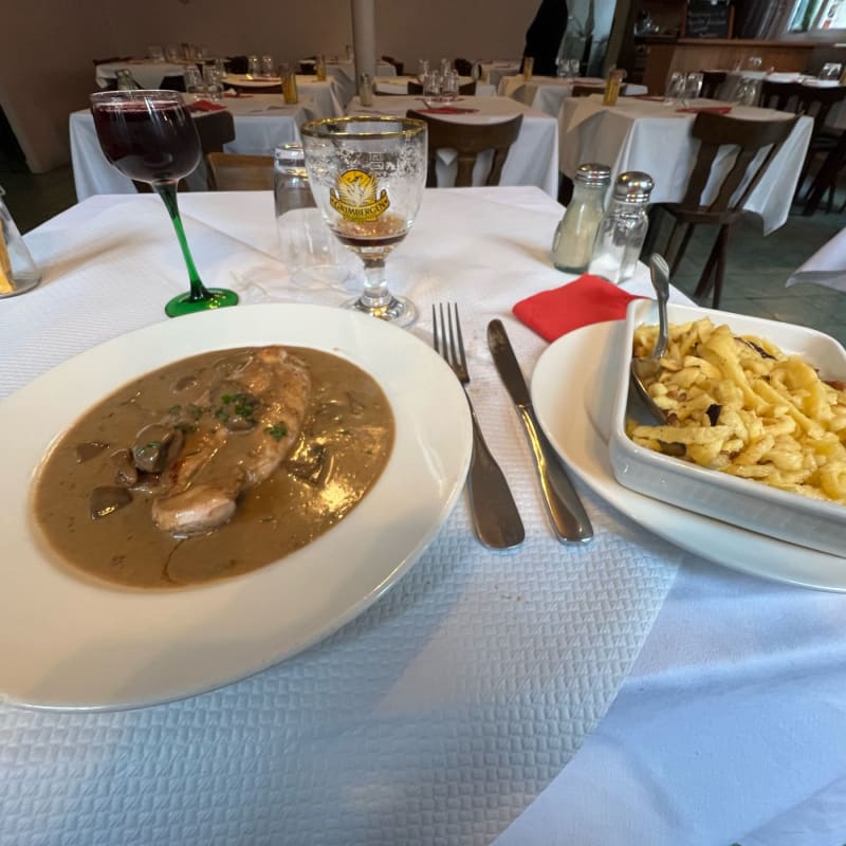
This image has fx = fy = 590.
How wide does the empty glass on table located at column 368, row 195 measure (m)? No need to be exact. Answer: 0.08 meters, roughly.
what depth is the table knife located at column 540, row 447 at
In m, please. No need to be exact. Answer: I'd say 0.35 meters.
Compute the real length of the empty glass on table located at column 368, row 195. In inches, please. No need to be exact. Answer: About 6 inches, I think.
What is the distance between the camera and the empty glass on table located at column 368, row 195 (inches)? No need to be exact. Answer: I'd say 18 inches.
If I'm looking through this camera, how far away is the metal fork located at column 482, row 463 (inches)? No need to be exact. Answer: Around 13 inches.
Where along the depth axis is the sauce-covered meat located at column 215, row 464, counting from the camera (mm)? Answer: It's 325 millimeters away.
